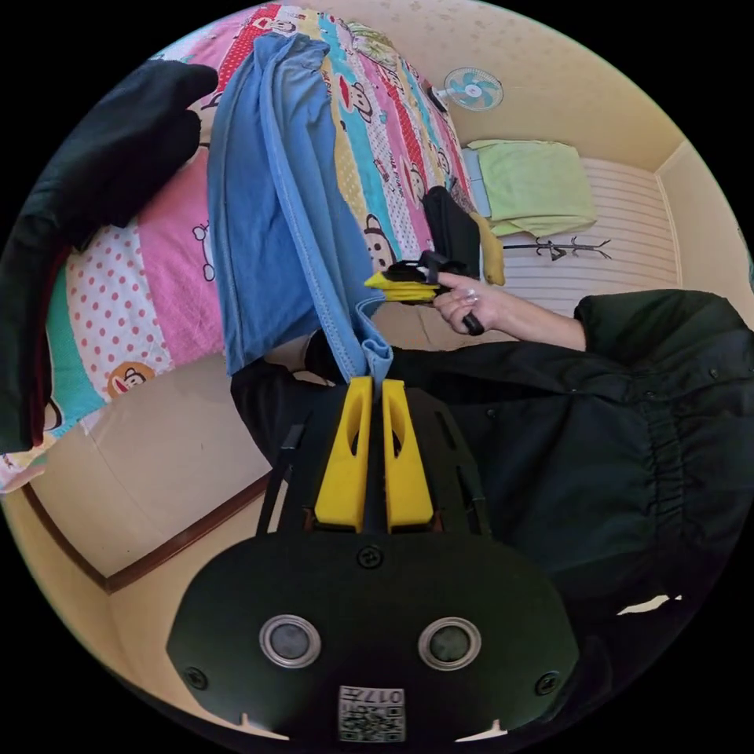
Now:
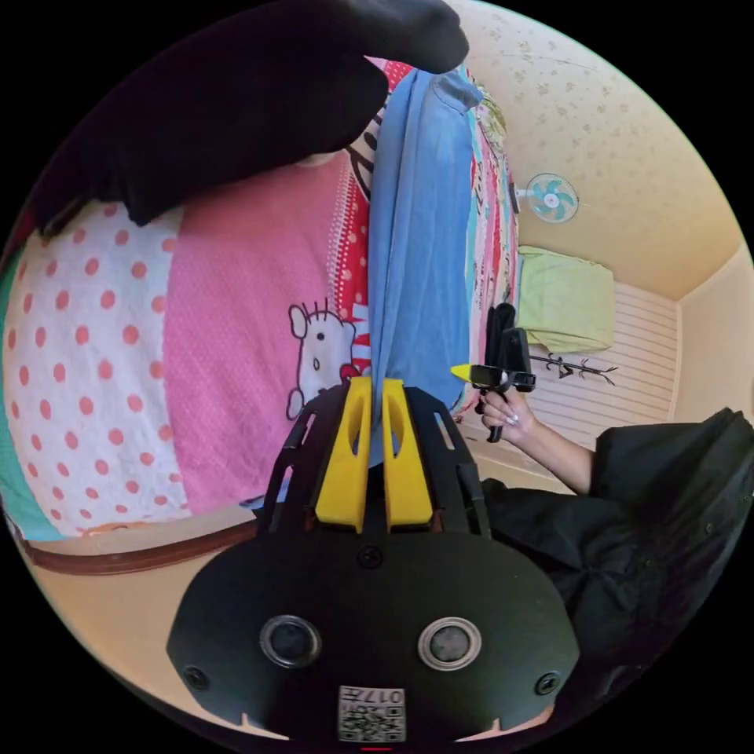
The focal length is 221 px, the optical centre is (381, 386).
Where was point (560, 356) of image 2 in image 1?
[548, 239]
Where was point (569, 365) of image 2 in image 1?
[559, 246]
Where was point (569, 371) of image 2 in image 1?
[562, 253]
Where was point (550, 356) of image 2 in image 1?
[537, 242]
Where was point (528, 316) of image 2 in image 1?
[500, 206]
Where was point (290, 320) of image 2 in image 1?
[196, 235]
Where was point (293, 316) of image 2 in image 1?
[197, 232]
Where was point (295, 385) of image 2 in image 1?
[206, 262]
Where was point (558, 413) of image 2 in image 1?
[563, 298]
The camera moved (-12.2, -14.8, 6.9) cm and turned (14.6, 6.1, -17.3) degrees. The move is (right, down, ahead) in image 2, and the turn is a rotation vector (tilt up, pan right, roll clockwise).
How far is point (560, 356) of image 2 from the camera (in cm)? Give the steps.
In image 1: (548, 239)
Lens distortion: too large to triangulate
Depth ≈ 171.1 cm
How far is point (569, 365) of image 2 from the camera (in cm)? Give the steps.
In image 1: (559, 246)
Lens distortion: too large to triangulate
Depth ≈ 163.0 cm
